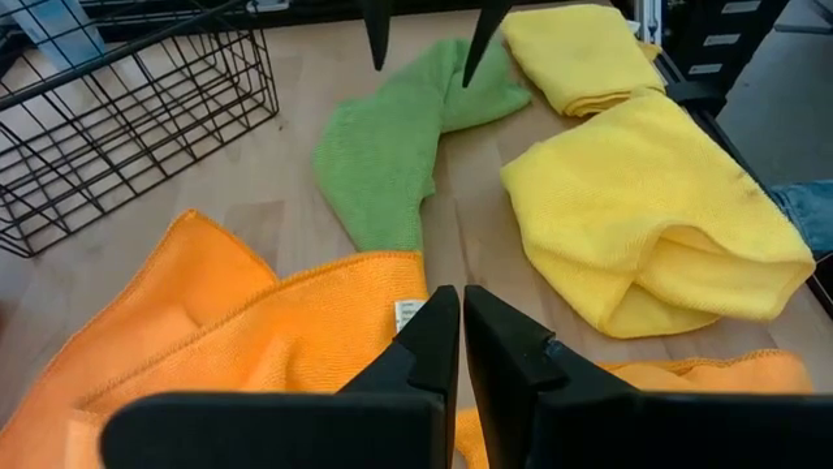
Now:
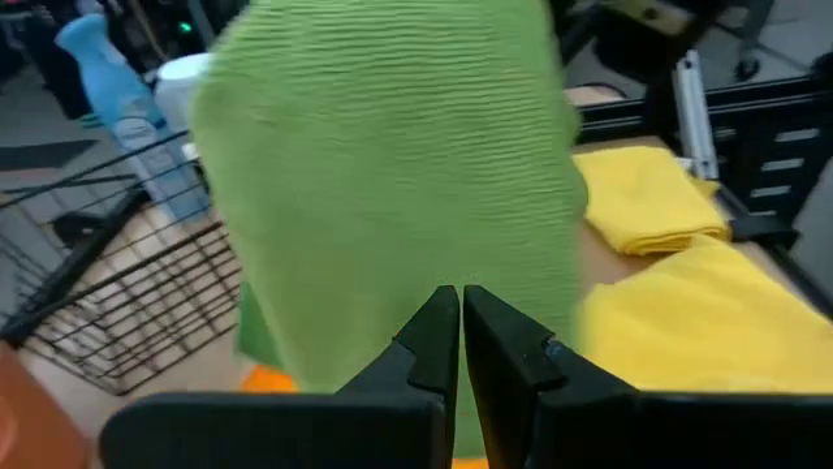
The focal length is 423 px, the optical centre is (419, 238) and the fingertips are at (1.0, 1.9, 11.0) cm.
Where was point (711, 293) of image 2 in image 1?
[641, 142]
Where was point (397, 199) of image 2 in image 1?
out of view
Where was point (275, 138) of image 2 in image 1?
out of view
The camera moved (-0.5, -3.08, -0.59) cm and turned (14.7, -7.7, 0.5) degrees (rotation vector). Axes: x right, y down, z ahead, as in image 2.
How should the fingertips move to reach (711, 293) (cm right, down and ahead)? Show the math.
In image 1: (641, 142)
Lens distortion: small
With the camera's turn undone = (641, 142) rotated by (-14.7, 7.7, -0.5) degrees = (712, 247)
Shift in y = 247 - 293 = -46 px
Pixels from centre = 247 - 238 = 9 px
Depth = (focal length × move down - pixels from centre × move ahead) / shift = (423 × (-3.08) - 9 × (-0.59)) / (-46) = (-1302.84 - (-5.31)) / (-46) = -1297.53 / (-46) = 28.2 cm
Right of the camera ≈ 19.6 cm
Down from the camera ≈ 3.7 cm
Offset = (right, down, depth) - fingertips = (19.6, 3.7, 28.2) - (1.0, 1.9, 11.0) = (18.6, 1.8, 17.2) cm
Would closing now pinch that exact spot? no
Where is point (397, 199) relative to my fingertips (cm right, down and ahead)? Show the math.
In image 1: out of view, so can't triangulate
Depth ≈ 12.4 cm
Right of the camera = (x - centre x) × depth / focal length = (397 - 419) × 12.4 / 423 = -0.6 cm
Down from the camera = (y - centre y) × depth / focal length = (199 - 238) × 12.4 / 423 = -1.1 cm
Offset = (right, down, depth) - fingertips = (-0.6, -1.1, 12.4) - (1.0, 1.9, 11.0) = (-1.6, -3.0, 1.4) cm
Would closing now pinch that exact spot? no
